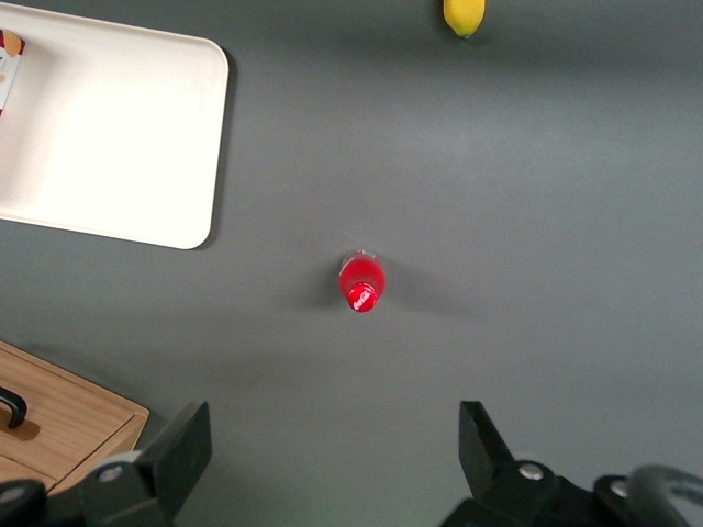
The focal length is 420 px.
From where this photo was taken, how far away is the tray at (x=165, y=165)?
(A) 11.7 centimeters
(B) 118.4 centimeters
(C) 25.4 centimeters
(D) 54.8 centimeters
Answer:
(D) 54.8 centimeters
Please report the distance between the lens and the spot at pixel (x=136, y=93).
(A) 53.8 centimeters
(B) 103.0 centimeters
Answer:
(A) 53.8 centimeters
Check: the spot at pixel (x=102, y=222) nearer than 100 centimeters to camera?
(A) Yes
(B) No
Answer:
(A) Yes
